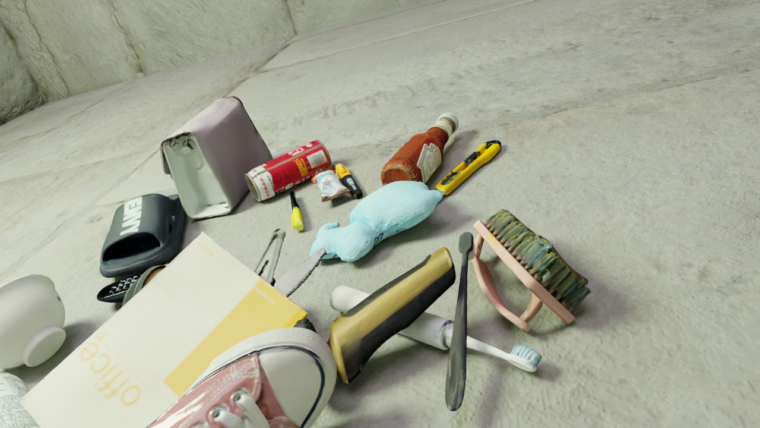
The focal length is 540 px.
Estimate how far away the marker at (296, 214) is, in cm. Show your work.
Edge pixels: (292, 190), (300, 232)
Real size across the line of sight ≈ 6.0 cm
Size in the image = √((300 - 292)² + (232 - 190)²) = 43 px
Depth = focal length · real size / size in the image = 540 · 6.0 / 43 = 75.3 cm
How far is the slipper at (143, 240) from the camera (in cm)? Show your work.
Edge pixels: (105, 238), (183, 237)
Real size across the line of sight ≈ 11.8 cm
Size in the image = √((183 - 105)² + (238 - 237)²) = 78 px
Depth = focal length · real size / size in the image = 540 · 11.8 / 78 = 81.7 cm
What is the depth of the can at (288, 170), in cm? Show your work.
Edge pixels: (249, 189), (328, 152)
Real size across the line of sight ≈ 14.1 cm
Size in the image = √((328 - 249)² + (189 - 152)²) = 87 px
Depth = focal length · real size / size in the image = 540 · 14.1 / 87 = 87.5 cm
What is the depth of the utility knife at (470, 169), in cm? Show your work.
Edge pixels: (440, 191), (499, 141)
Real size across the line of sight ≈ 10.6 cm
Size in the image = √((499 - 440)² + (191 - 141)²) = 77 px
Depth = focal length · real size / size in the image = 540 · 10.6 / 77 = 74.3 cm
